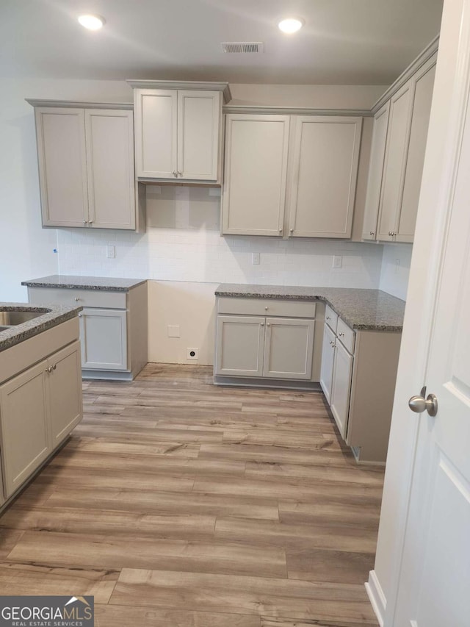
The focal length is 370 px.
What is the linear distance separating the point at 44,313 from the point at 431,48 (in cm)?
273

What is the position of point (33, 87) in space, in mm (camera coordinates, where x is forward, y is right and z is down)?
(3646, -1969, -2210)

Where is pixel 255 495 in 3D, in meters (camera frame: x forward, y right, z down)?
(2.07, 0.12, 1.01)

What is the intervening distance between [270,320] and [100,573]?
7.49 feet

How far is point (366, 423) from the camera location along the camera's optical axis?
238 centimetres

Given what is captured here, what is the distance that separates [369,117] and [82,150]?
2.58 m

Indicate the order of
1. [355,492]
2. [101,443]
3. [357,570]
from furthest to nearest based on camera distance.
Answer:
[101,443] → [355,492] → [357,570]

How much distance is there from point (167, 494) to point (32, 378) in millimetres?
947

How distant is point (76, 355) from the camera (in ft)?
7.99

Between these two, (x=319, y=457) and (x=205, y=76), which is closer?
(x=319, y=457)

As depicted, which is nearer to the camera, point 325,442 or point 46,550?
point 46,550

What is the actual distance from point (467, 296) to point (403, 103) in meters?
2.28

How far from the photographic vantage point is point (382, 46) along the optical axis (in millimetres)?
2744

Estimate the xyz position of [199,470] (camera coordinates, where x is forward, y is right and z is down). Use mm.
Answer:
(2264, -216, 953)

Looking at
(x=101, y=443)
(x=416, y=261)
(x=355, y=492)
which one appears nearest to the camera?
(x=416, y=261)

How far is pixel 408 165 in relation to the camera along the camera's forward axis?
250 centimetres

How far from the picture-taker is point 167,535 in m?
1.77

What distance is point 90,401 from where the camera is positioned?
3.17 meters

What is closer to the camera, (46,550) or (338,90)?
(46,550)

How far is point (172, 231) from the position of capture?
3.87m

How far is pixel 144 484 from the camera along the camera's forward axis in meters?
2.13

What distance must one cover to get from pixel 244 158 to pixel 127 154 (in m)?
1.06

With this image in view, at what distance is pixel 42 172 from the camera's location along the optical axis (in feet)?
11.3
